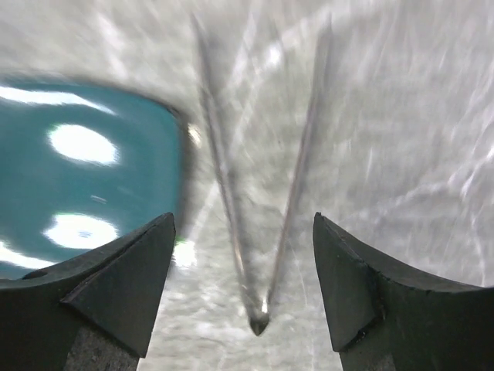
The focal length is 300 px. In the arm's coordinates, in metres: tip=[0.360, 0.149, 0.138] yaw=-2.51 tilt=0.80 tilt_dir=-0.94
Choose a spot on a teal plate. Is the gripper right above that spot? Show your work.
Teal plate: at (89, 152)
Going straight down, the gripper lands at: (249, 193)
Gap right in the picture ~ -0.136 m
Gap up in the picture ~ 0.038 m
Picture right, in the arm's axes = (cos(yaw), sin(yaw)) = (cos(-2.51), sin(-2.51)) = (-0.807, -0.590)
Picture up, in the arm's axes = (-sin(yaw), cos(yaw)) = (0.590, -0.807)
Move = gap right * picture right + gap up * picture up = -0.136 * (-0.807, -0.590) + 0.038 * (0.590, -0.807) = (0.132, 0.050) m
Target = tip + move = (0.360, 0.149) + (0.132, 0.050) = (0.492, 0.199) m
Distance to move = sqrt(0.132**2 + 0.050**2) = 0.141 m
Lined up (within 0.02 m)? 0.141 >= 0.02, so no
